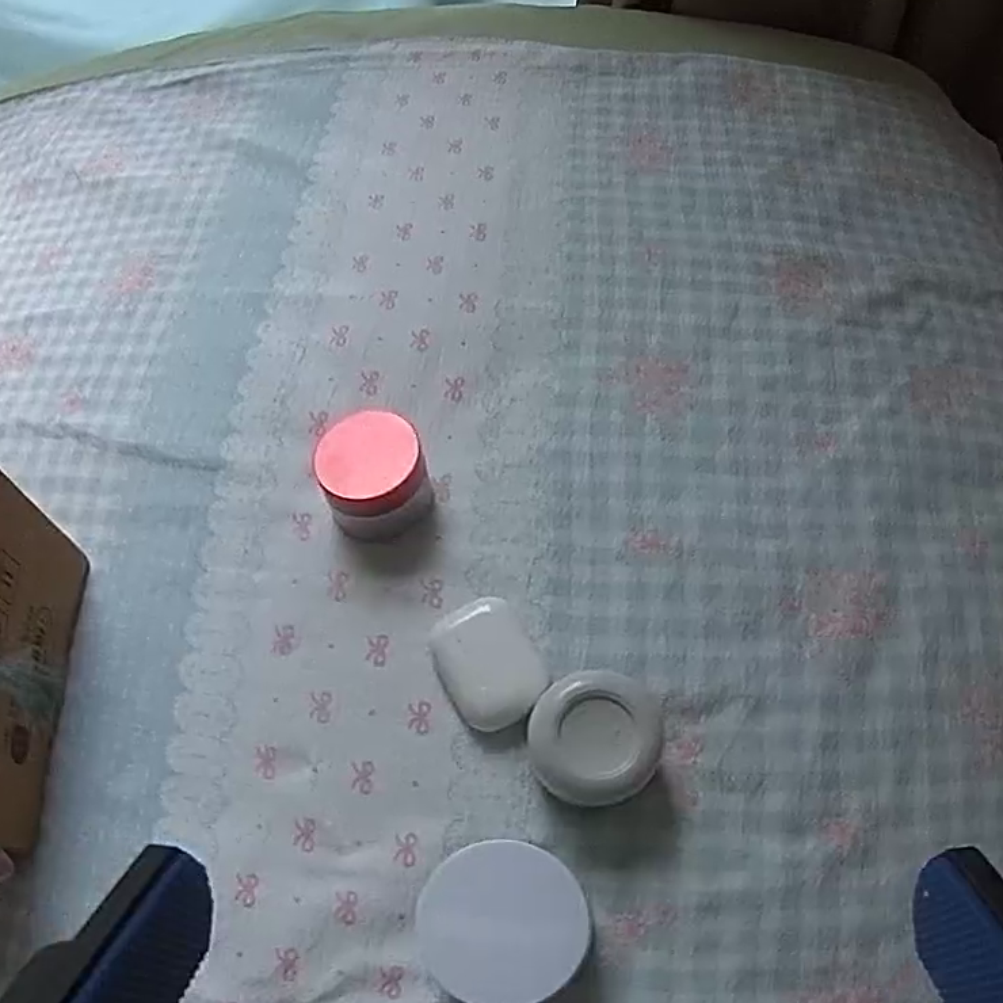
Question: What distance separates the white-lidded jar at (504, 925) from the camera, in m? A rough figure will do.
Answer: approx. 0.31m

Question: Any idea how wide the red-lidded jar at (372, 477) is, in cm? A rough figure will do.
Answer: approx. 5cm

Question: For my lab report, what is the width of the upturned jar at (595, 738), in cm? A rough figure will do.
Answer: approx. 5cm

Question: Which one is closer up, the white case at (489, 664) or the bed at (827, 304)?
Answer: the white case

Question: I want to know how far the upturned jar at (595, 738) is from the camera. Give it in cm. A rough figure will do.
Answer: approx. 33cm

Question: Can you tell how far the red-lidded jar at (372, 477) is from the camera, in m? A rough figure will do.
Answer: approx. 0.38m

